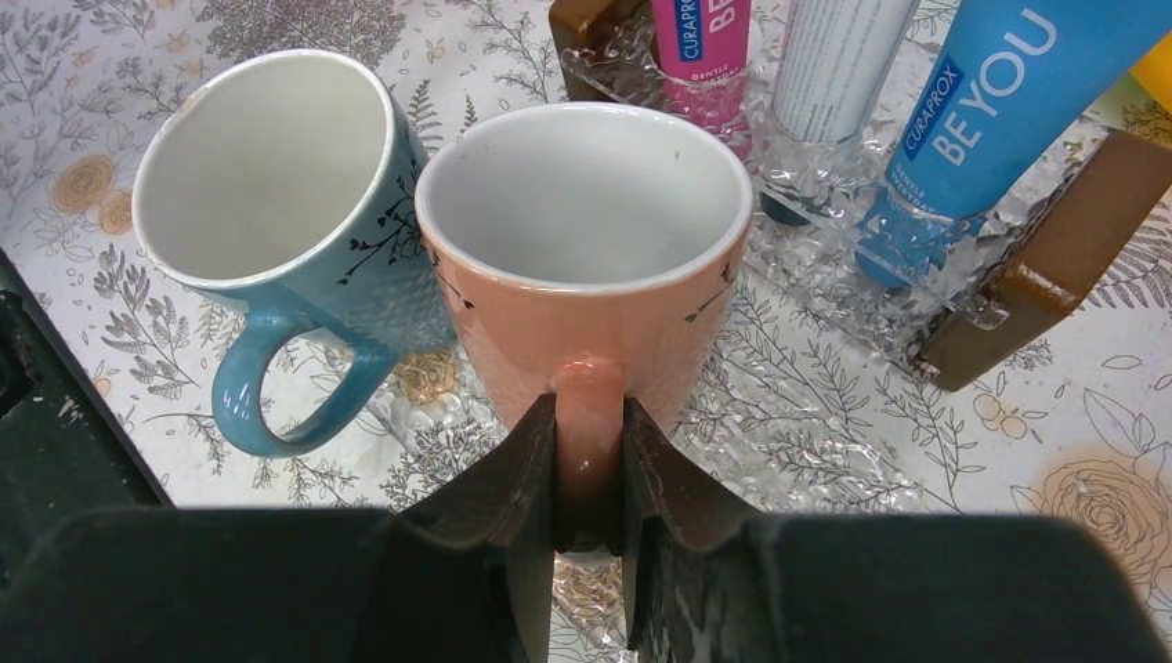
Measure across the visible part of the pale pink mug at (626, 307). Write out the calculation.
Real size ≈ 7.0 cm
Edges: (474, 367), (739, 264)
Size in the image = √((739 - 474)² + (367 - 264)²) = 284 px
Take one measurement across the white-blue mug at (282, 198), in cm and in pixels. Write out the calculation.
Real size ≈ 11.4 cm
Edges: (228, 70), (367, 398)
Size in the image = √((367 - 228)² + (398 - 70)²) = 356 px
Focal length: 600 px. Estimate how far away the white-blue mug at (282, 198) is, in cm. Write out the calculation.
Distance = focal length × real size / size in the image = 600 × 11.4 / 356 = 19.2 cm
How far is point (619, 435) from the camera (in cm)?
12.2
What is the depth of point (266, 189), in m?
0.209
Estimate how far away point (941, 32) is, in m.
0.276
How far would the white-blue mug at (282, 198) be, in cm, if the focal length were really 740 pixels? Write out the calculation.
Distance = focal length × real size / size in the image = 740 × 11.4 / 356 = 23.7 cm
